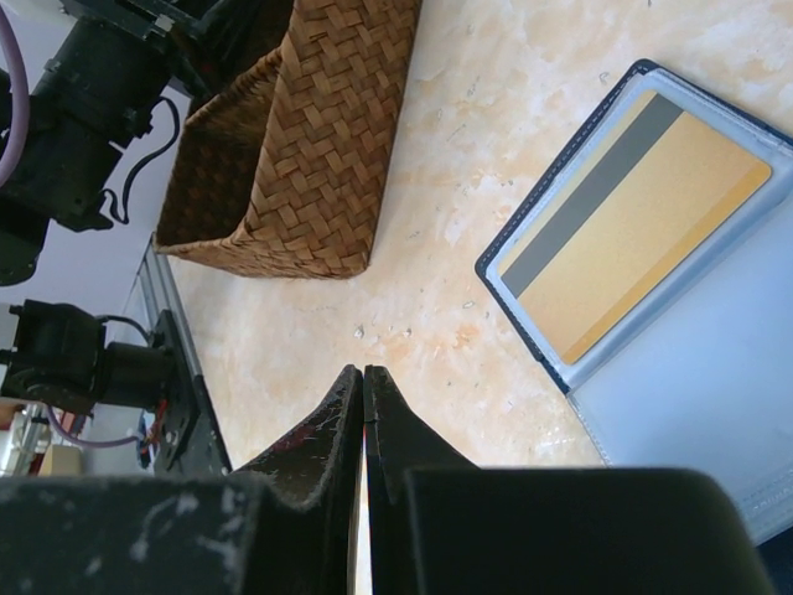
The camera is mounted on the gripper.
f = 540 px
If the image were mirrored left to right before planning, on which side, right or left, would the thin credit card seen at x=667, y=176 appear?
left

Nudging the thin credit card seen at x=667, y=176 so it sits further from the image's vertical centre line means moving it which way, right or left?
right

